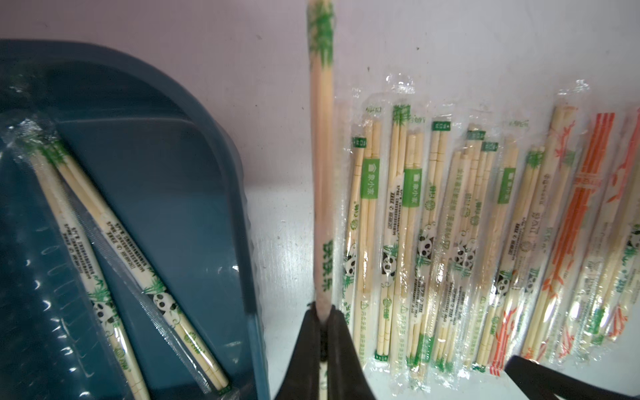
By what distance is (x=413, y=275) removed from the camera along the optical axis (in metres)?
0.182

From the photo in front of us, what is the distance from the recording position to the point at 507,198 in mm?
175

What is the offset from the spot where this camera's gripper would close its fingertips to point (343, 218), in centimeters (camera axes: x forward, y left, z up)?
(6.9, -1.7, 3.6)

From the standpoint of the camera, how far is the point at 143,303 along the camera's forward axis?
0.159m

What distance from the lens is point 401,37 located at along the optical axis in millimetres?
142

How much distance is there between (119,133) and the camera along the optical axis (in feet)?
0.435

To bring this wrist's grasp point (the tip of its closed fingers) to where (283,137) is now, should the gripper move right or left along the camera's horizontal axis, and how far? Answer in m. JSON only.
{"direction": "left", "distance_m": 0.024}

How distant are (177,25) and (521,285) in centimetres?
31.5

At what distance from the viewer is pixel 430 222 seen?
17.3cm

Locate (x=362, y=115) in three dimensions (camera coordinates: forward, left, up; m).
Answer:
(0.149, -0.028, 0.051)

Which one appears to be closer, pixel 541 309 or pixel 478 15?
pixel 478 15

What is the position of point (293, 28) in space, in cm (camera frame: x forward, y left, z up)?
(13.4, 1.6, 9.5)

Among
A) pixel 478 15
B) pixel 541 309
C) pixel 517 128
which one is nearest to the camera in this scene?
pixel 478 15

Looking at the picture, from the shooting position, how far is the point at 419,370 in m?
0.207

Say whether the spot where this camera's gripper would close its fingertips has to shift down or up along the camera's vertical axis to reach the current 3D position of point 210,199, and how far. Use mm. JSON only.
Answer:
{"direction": "up", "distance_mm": 49}

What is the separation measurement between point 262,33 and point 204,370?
0.232 meters

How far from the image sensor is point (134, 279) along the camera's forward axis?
15.5 cm

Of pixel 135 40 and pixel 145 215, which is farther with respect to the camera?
pixel 145 215

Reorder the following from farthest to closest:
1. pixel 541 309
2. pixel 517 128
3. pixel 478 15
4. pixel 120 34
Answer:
pixel 541 309 > pixel 517 128 > pixel 478 15 > pixel 120 34

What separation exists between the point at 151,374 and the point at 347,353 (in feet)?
0.633

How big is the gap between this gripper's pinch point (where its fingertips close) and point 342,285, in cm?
8.6

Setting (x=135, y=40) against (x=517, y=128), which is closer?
(x=135, y=40)

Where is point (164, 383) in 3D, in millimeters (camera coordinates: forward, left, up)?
(176, 123, -138)

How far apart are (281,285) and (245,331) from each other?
1.80 inches

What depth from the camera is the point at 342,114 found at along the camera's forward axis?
0.483 ft

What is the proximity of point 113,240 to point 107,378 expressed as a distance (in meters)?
0.106

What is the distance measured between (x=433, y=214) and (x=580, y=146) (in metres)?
0.128
